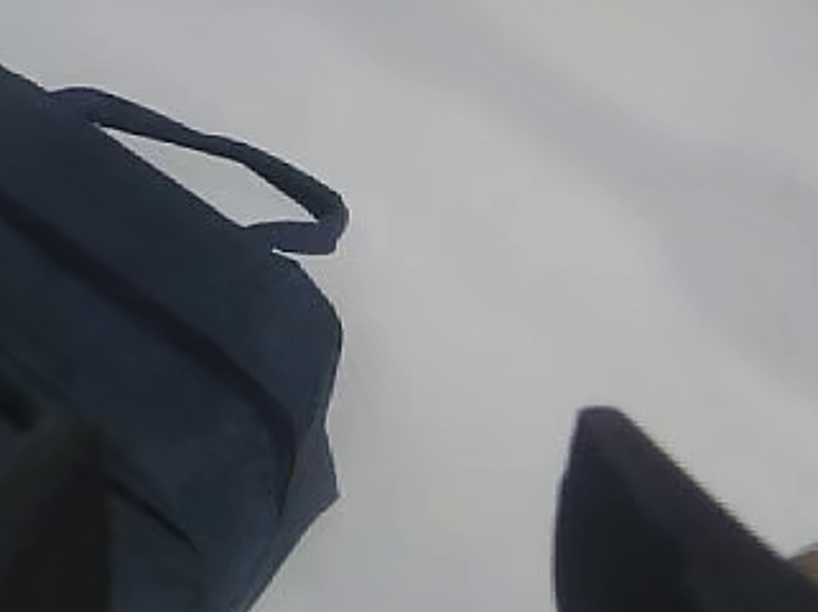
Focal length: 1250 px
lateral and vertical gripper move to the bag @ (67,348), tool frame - left: 3.6 in; down: 5.9 in
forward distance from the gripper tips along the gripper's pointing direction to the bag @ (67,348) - 11.9 in
